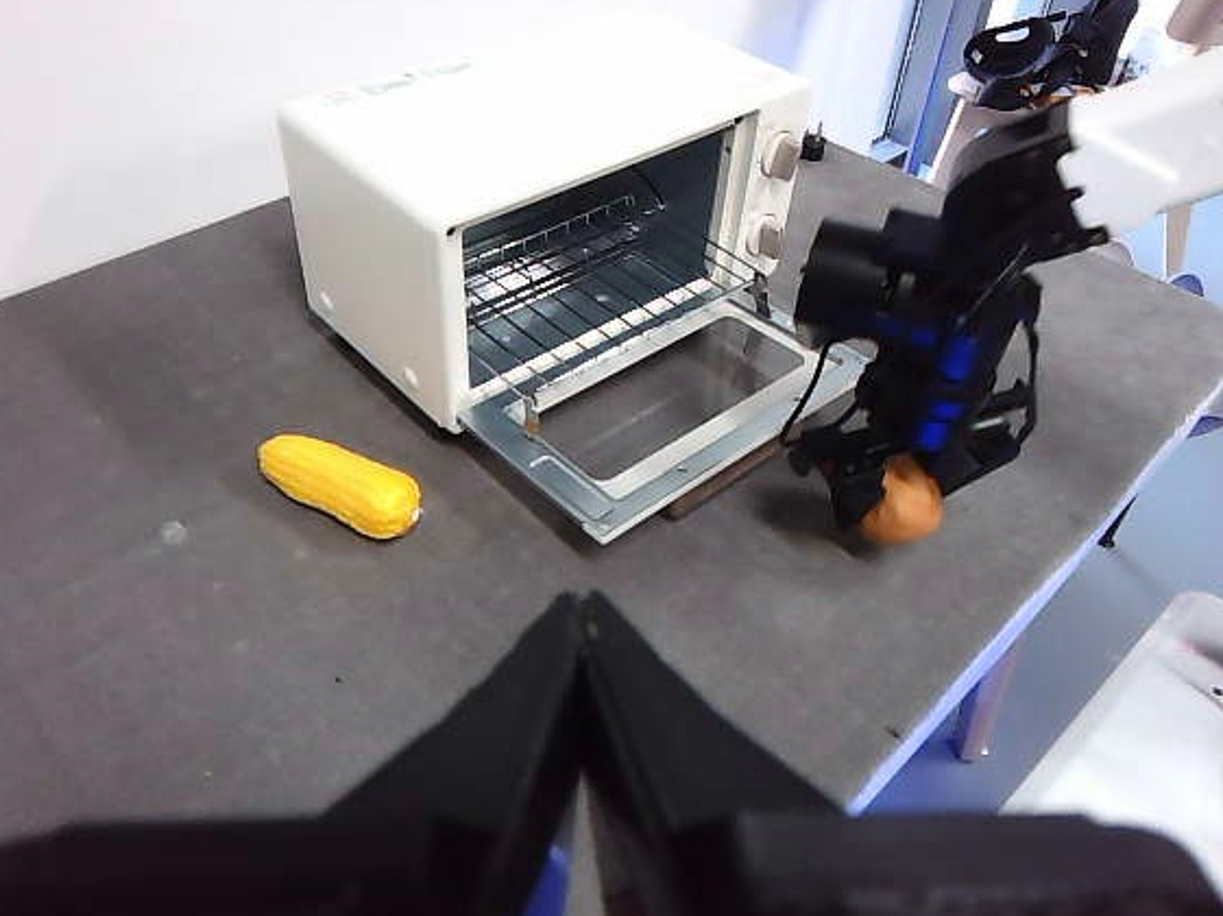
| the potato depth estimate | 24 inches |
